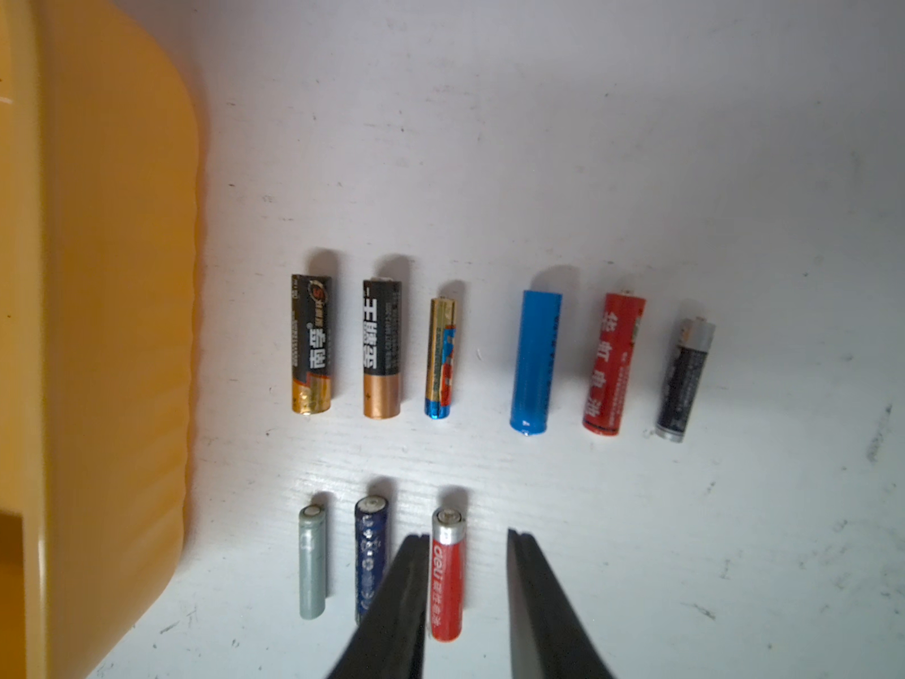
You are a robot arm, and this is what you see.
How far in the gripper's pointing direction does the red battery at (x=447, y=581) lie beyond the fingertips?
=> Ignoring sideways offset, the red battery at (x=447, y=581) is ahead of the fingertips along the gripper's axis by 30 millimeters.
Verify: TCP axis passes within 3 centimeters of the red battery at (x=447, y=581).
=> nope
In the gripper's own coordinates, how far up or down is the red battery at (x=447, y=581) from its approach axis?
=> The up/down move of the end effector in its own frame that lines it up with the red battery at (x=447, y=581) is 56 millimeters down.
